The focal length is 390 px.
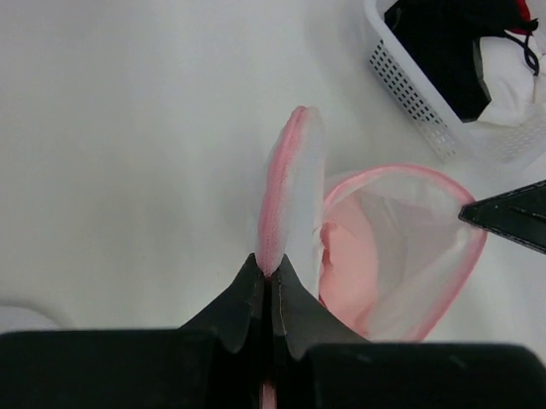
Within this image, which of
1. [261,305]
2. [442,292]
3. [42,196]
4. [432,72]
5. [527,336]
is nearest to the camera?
[261,305]

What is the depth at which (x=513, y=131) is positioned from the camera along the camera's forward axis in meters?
0.492

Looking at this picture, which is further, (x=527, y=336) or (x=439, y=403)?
(x=527, y=336)

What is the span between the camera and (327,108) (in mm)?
512

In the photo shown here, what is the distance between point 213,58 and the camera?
0.498 meters

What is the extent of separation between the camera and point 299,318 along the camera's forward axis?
3.27 inches

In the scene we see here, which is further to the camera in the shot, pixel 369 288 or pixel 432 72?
pixel 432 72

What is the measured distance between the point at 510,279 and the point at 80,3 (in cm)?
66.0

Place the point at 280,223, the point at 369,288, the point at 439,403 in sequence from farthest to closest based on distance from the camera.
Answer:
1. the point at 369,288
2. the point at 280,223
3. the point at 439,403

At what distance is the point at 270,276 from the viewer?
11.6cm

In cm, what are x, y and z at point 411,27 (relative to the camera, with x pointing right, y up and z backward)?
(16.6, 21.2, -46.6)

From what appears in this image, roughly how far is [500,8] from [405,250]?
31.7cm

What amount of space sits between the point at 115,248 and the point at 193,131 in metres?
0.166

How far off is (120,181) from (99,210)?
41mm

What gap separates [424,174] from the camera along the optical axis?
0.325 meters

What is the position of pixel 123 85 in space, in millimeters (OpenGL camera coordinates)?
(-183, 145, -469)

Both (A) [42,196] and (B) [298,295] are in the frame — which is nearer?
(B) [298,295]

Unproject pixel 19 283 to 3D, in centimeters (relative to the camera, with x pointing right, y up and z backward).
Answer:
(-27.2, -8.4, -40.4)

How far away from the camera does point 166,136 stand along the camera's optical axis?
46.6 centimetres

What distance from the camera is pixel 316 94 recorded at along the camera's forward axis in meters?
0.513

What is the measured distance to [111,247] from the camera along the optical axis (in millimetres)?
428

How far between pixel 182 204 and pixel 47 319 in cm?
18.3

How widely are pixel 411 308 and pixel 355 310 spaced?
0.053m
